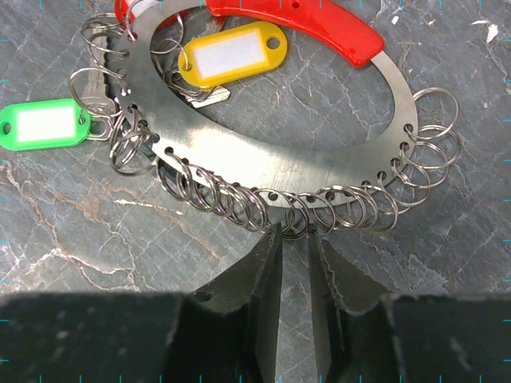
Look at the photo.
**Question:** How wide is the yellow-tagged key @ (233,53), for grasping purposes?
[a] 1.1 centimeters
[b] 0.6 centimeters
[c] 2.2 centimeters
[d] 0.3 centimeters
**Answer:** [c] 2.2 centimeters

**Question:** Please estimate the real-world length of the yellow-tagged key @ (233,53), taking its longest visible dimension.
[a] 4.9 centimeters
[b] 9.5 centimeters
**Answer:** [a] 4.9 centimeters

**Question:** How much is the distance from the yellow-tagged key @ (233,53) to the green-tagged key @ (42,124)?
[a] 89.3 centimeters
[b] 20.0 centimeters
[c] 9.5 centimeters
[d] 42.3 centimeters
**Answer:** [c] 9.5 centimeters

